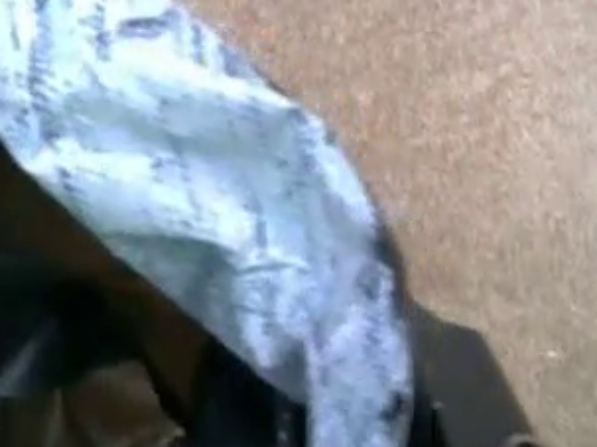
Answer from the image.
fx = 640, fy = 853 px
Q1. Is the spot at pixel x=576, y=408 less than 10 cm out from the lens? (Y/N)
A1. N

Q2. What's the camera depth reading for the spot at pixel x=318, y=71? Use a full sentence.
A2. Seen from the camera, the spot at pixel x=318, y=71 lies at a depth of 43.8 cm.

Q3. What distance is the spot at pixel x=304, y=0 from the camera at? Use a full sentence.
A3. The spot at pixel x=304, y=0 lies at roughly 47.5 cm from the camera.

Q4. Depth reading at the spot at pixel x=519, y=207? Use a full sentence.
A4. Measured from the camera, the spot at pixel x=519, y=207 is 34.8 cm away.

Q5. is the camera less than 90 cm away from the spot at pixel x=395, y=107
(Y/N)
A5. Y

Q6. So how far away from us is the spot at pixel x=530, y=93 in this picture? Use a full sentence.
A6. The distance between the lens and the spot at pixel x=530, y=93 is 38.2 cm.

